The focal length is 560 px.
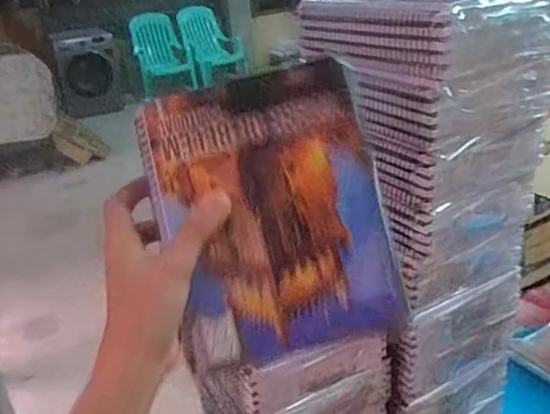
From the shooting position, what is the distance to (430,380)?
23.60 inches

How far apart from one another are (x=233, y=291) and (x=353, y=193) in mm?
107

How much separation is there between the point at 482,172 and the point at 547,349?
633mm

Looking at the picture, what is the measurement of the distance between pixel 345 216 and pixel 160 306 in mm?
139

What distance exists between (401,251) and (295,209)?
18.4 centimetres

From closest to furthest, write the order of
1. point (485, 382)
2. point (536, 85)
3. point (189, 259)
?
point (189, 259), point (536, 85), point (485, 382)

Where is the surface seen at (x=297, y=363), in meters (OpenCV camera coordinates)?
(0.020, 0.145, 0.518)

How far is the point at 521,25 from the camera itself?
47.4cm

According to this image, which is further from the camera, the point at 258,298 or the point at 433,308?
the point at 433,308

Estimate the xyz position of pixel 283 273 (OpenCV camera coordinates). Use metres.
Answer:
(0.006, 0.046, 0.386)

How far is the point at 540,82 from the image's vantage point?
516 millimetres

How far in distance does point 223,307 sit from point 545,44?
14.35 inches

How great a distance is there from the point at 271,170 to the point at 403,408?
0.358 meters

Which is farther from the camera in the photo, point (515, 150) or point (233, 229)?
point (515, 150)

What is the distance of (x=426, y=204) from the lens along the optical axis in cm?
50.4

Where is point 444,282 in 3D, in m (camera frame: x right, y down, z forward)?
(0.166, 0.074, 0.553)

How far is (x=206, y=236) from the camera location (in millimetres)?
384

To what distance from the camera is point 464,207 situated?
1.729ft

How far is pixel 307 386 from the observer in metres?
0.536

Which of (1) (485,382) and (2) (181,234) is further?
(1) (485,382)

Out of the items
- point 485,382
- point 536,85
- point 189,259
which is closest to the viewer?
point 189,259

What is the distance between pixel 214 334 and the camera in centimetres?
38.7

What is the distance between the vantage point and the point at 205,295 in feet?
1.270
